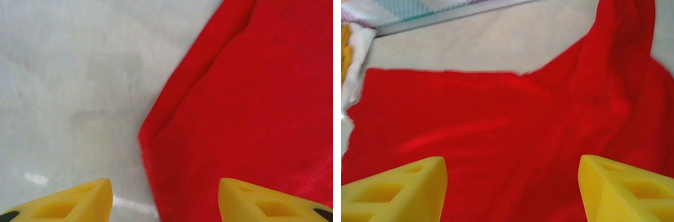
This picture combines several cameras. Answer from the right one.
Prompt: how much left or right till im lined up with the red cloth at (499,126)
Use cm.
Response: 1.5 centimeters to the left

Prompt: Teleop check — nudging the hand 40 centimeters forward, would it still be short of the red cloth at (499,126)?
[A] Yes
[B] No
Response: B

